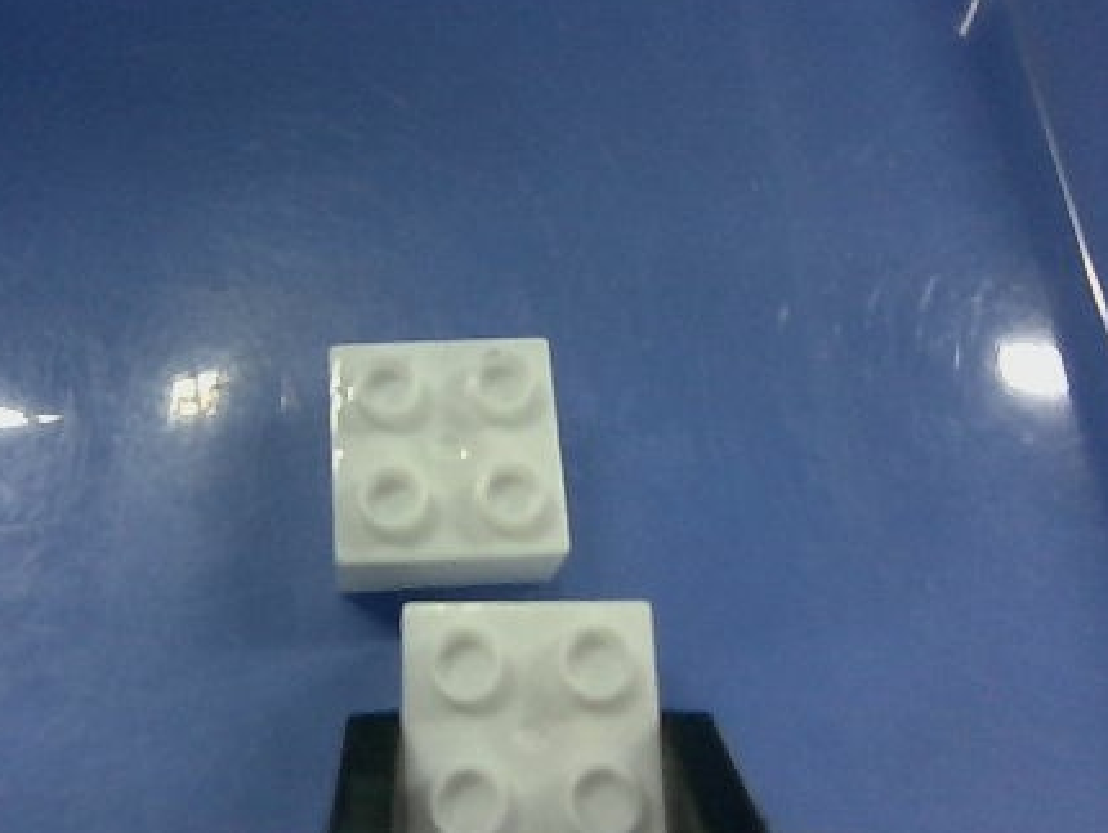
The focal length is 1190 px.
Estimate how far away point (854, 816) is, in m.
0.170
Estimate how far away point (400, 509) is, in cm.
16.2
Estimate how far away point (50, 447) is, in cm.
18.2
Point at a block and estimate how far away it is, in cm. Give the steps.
Location: (529, 697)
Endpoints: (402, 739), (657, 736)
Span in the image = sqrt((657 - 402)**2 + (739 - 736)**2) = 255 px
Actual span ~ 3.1 cm
Depth = focal length * actual span / span in the image = 1190 * 3.1 / 255 = 14.5 cm
